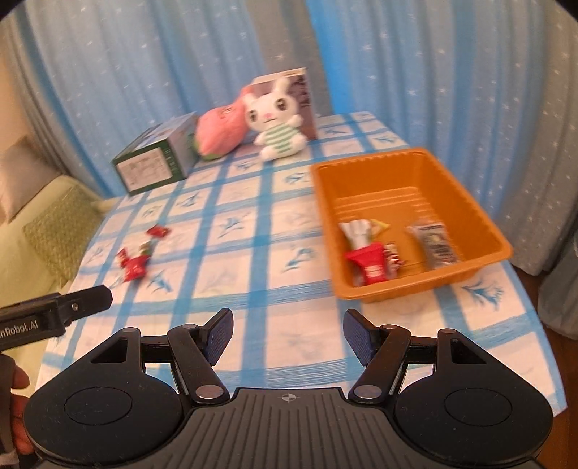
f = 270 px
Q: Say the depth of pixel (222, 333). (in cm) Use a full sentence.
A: From the lens, pixel (222, 333) is about 10.9 cm away.
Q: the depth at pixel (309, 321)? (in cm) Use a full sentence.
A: Pixel (309, 321) sits 31.4 cm from the camera.
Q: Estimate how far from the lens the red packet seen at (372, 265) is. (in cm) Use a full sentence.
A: From the lens, the red packet seen at (372, 265) is about 30.7 cm away.
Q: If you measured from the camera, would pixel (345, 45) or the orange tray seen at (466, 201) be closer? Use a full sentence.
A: Between the orange tray seen at (466, 201) and pixel (345, 45), the nearer to the camera turns out to be the orange tray seen at (466, 201).
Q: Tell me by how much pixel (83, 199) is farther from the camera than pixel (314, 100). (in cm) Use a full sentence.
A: Pixel (83, 199) is more remote from the camera than pixel (314, 100) by 34.0 cm.
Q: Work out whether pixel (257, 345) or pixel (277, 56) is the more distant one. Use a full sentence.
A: Of pixel (257, 345) and pixel (277, 56), the one sitting further away is pixel (277, 56).
